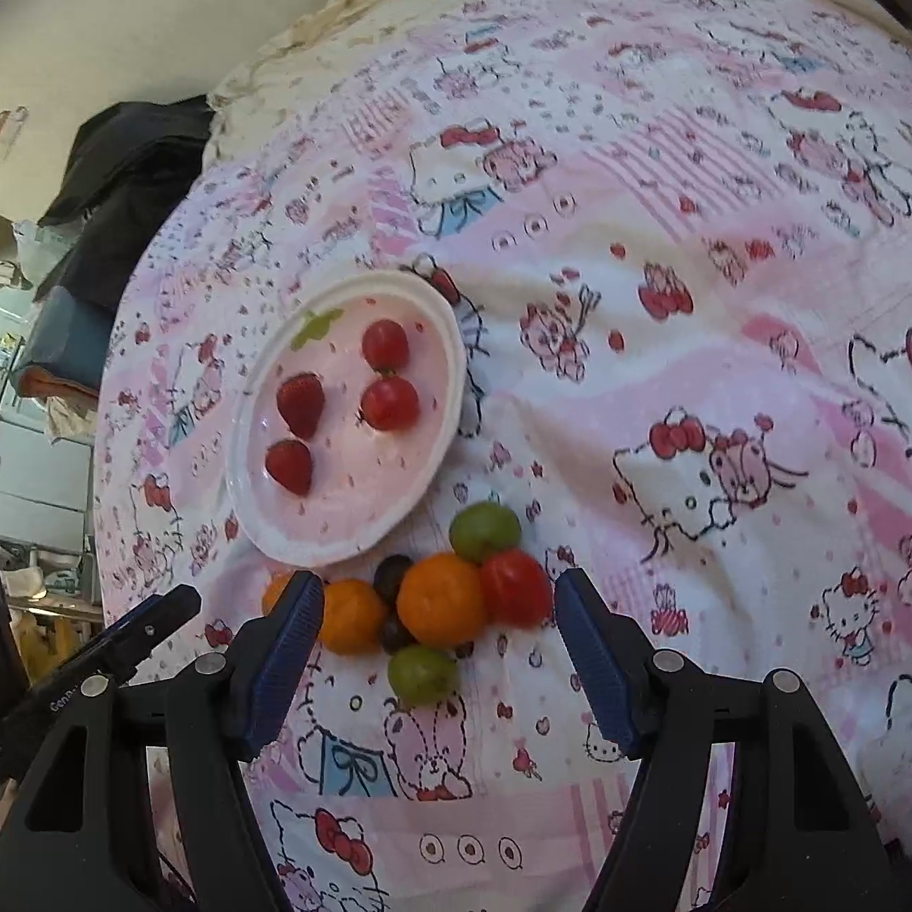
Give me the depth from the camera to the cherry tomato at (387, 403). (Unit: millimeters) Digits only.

242

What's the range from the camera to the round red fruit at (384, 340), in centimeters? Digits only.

25.5

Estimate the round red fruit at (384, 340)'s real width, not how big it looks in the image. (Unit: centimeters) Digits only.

2.9

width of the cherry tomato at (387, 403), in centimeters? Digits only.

3.3

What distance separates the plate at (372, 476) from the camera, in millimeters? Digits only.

263

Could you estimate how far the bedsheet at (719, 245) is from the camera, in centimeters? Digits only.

15.4

